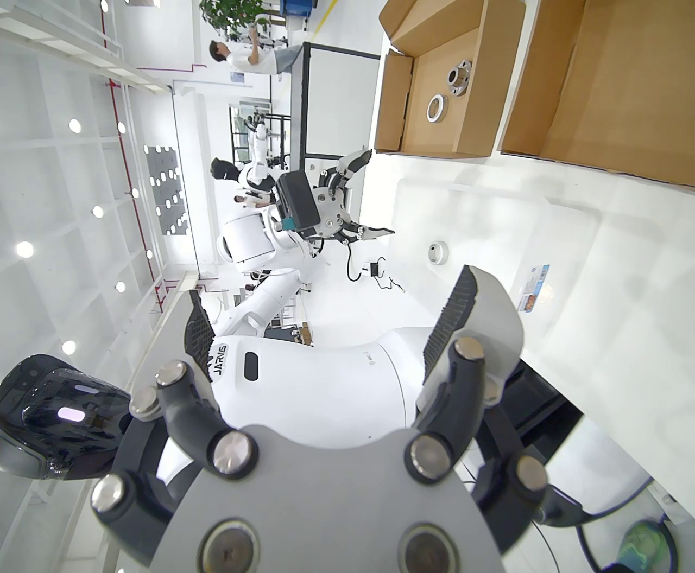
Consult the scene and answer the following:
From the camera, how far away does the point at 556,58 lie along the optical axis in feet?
0.866

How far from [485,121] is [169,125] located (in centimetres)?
633.1

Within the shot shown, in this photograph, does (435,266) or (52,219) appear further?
(52,219)

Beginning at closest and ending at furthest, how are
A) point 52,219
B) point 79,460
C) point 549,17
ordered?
point 549,17
point 79,460
point 52,219

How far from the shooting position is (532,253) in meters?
0.342

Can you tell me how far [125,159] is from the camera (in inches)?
190.78

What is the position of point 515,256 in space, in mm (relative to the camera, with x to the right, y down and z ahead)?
(268, -31, 369)

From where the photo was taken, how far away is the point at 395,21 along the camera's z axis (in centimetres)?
53.3

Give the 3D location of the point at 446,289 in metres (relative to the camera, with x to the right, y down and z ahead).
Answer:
(0.228, 0.024, 0.517)

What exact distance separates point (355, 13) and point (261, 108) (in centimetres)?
321.2

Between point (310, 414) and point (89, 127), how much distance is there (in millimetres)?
5831

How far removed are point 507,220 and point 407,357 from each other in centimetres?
29.7

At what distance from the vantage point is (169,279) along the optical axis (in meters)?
6.006

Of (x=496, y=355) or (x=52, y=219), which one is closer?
(x=496, y=355)

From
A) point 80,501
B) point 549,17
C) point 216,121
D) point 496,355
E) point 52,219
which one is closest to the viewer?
point 496,355

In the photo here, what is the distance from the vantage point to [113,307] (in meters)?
4.506

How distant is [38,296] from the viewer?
3104 millimetres

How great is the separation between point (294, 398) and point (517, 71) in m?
0.595

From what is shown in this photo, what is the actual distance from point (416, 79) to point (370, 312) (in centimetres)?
213.1

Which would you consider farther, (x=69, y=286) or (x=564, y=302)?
(x=69, y=286)

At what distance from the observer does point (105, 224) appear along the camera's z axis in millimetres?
4375

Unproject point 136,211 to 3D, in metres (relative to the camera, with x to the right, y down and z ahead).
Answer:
(-3.971, -1.347, 5.221)

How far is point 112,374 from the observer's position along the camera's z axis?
4.290 m
